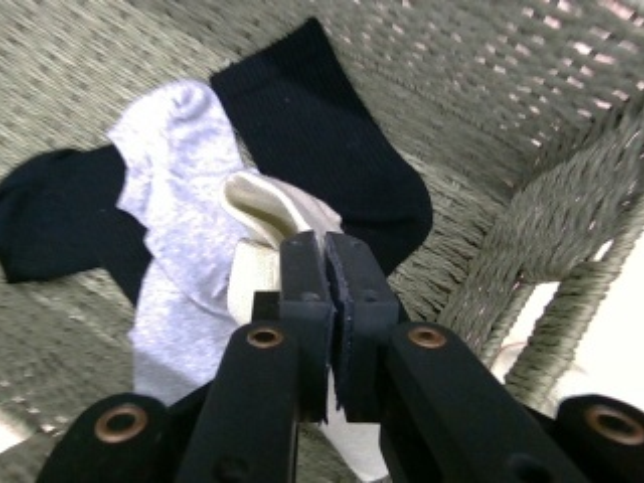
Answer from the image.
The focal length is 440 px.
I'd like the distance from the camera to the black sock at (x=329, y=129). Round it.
Close to 26 cm.
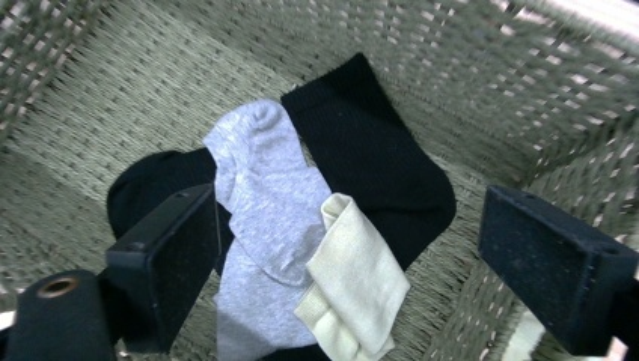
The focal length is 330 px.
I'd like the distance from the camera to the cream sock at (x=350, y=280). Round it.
Close to 20 cm.
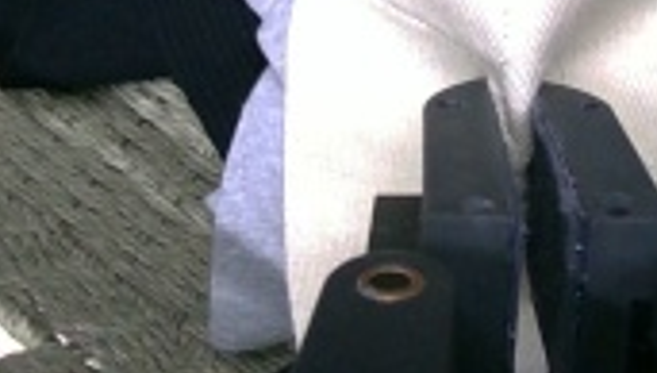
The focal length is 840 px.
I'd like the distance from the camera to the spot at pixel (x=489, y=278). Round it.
Close to 8 cm.
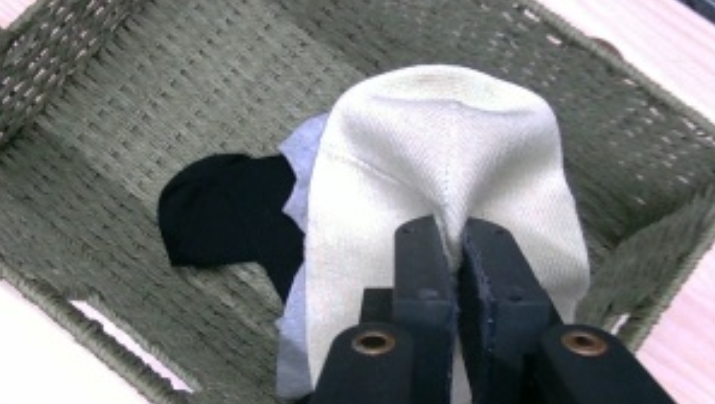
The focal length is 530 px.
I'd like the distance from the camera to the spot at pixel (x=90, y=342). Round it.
Close to 24 cm.
